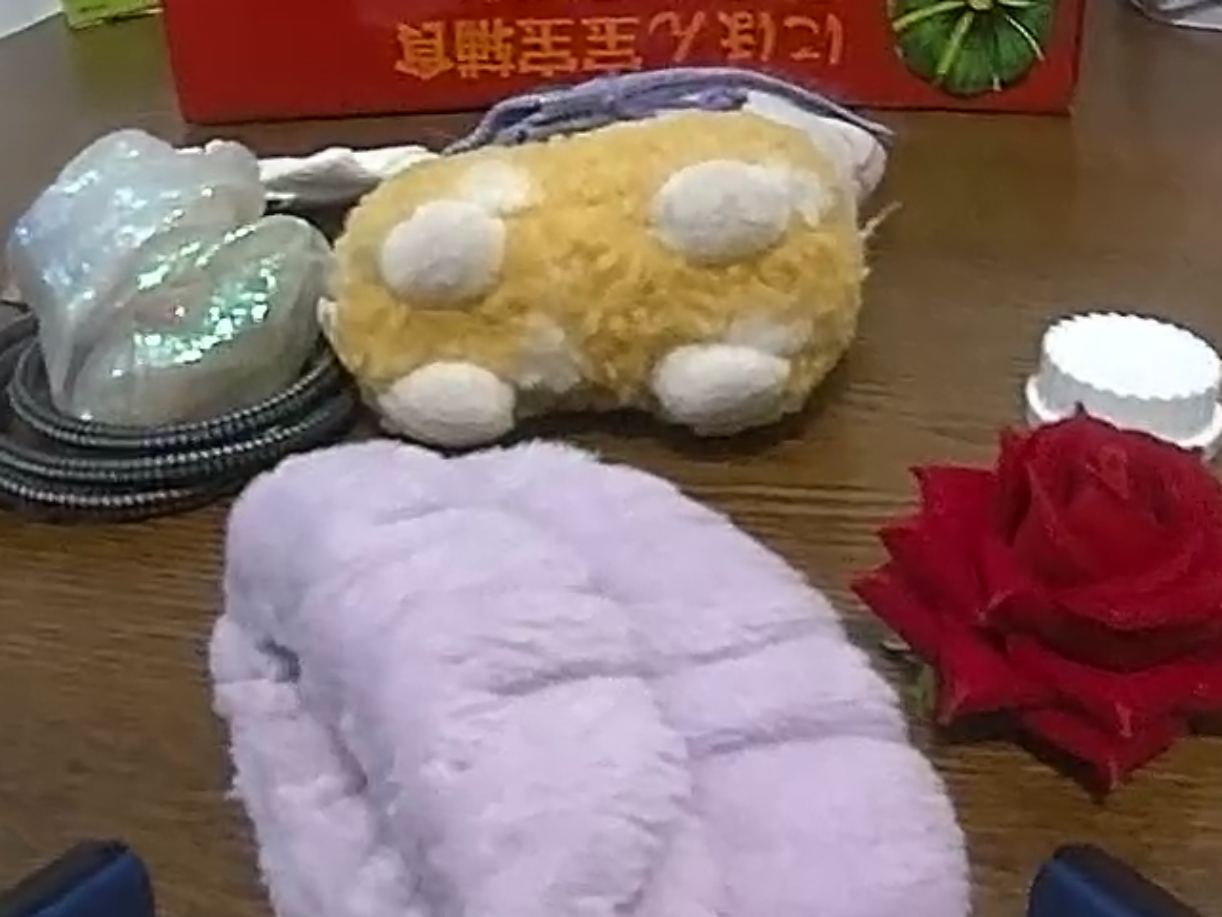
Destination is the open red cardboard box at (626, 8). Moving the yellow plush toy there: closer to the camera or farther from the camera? farther
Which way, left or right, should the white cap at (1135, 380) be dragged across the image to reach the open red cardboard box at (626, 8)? left
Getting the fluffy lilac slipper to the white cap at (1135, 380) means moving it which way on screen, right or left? right
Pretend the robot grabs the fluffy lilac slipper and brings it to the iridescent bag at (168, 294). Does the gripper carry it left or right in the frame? left
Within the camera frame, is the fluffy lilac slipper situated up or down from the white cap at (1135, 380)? down
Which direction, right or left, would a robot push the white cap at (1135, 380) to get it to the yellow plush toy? left
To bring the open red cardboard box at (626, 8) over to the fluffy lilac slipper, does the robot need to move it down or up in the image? down
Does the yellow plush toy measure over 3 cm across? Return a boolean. true
